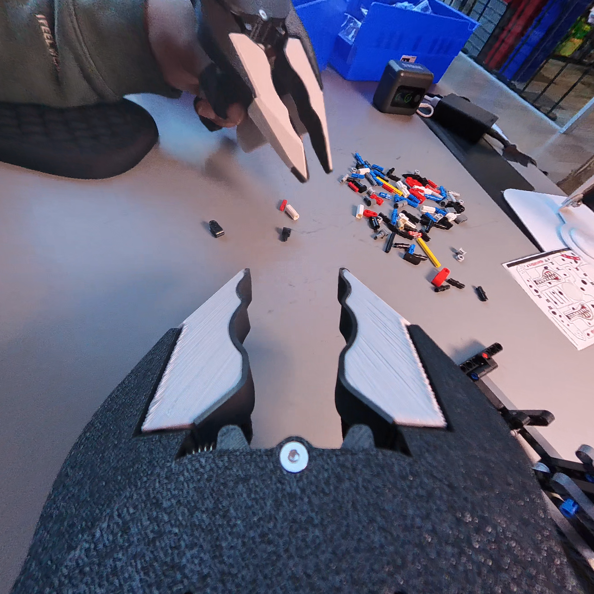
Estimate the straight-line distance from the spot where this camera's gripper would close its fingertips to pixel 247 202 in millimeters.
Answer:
142

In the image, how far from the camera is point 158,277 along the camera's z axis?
0.194m

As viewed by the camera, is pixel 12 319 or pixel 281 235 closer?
pixel 12 319

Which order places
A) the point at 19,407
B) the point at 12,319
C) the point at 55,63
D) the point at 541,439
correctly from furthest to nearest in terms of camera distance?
the point at 55,63 > the point at 541,439 > the point at 12,319 > the point at 19,407

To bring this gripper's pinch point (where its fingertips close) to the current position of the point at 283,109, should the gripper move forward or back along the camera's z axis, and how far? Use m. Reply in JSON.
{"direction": "forward", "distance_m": 0.034}

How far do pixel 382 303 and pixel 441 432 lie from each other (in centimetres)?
5.4

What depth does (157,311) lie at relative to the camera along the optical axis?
0.180 metres

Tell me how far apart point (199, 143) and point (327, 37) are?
311 millimetres

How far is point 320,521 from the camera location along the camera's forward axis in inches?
1.70

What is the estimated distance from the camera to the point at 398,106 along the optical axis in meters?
0.428

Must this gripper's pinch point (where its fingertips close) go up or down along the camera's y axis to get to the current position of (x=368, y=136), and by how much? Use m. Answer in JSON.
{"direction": "up", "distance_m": 0.231}

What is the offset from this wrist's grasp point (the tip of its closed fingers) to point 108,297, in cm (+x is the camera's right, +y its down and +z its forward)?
(-13.5, 1.5, 2.6)

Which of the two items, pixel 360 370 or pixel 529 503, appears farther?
pixel 360 370

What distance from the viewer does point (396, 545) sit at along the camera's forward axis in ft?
0.134

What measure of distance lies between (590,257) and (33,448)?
559 mm

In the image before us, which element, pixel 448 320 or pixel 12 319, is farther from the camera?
pixel 448 320

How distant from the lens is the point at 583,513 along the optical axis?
0.432ft

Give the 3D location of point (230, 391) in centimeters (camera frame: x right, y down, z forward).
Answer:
(-1.8, 2.6, 6.9)

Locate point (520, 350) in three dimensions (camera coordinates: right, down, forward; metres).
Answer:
(0.205, 0.049, 0.228)

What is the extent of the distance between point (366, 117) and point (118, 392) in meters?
0.500

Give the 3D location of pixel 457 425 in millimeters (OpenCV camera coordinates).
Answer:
(40, 32, 62)

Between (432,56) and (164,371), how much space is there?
733mm

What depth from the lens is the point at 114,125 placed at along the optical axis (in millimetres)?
246

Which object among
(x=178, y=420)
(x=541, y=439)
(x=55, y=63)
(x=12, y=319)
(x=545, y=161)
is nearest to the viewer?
(x=178, y=420)

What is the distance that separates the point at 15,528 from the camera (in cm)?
11.5

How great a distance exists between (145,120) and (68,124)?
6.8 centimetres

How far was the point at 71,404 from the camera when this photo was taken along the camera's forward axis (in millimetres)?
143
